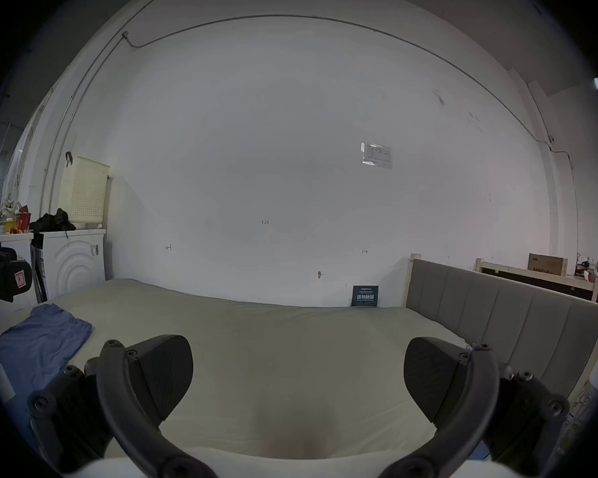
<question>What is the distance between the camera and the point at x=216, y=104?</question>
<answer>40.4 inches or so.</answer>
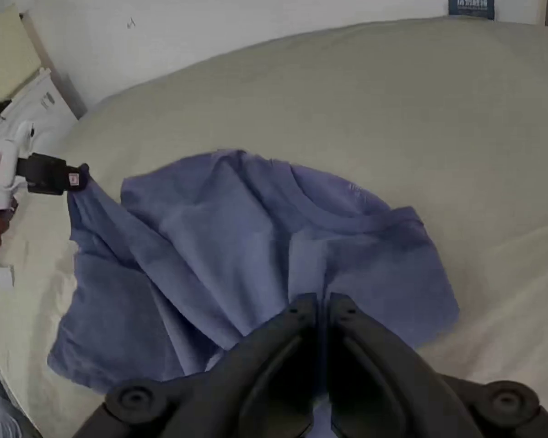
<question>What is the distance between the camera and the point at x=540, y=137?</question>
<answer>7.5 inches or so.</answer>
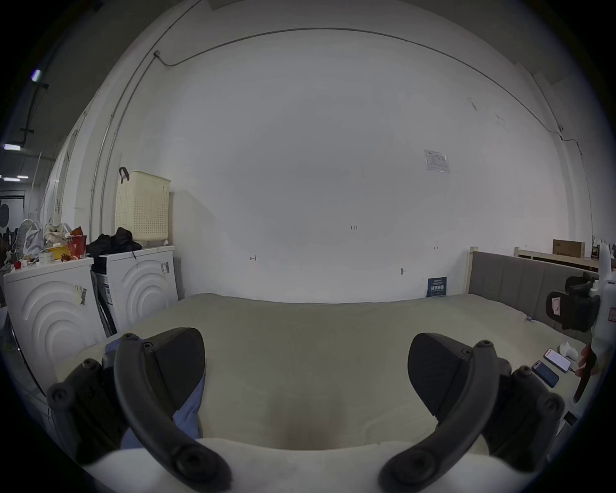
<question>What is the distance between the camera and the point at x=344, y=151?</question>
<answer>41.4 inches or so.</answer>
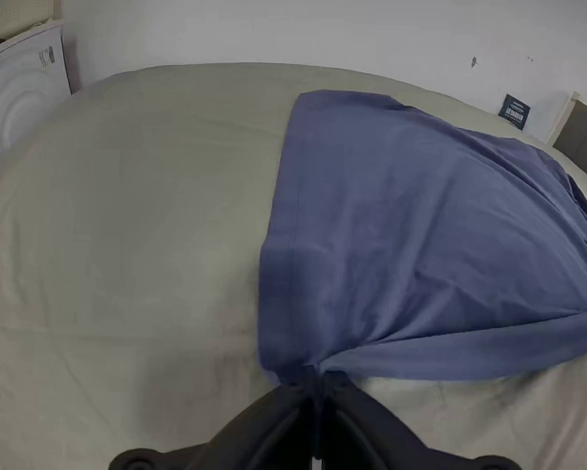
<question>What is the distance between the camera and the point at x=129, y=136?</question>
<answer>11.5 inches or so.</answer>
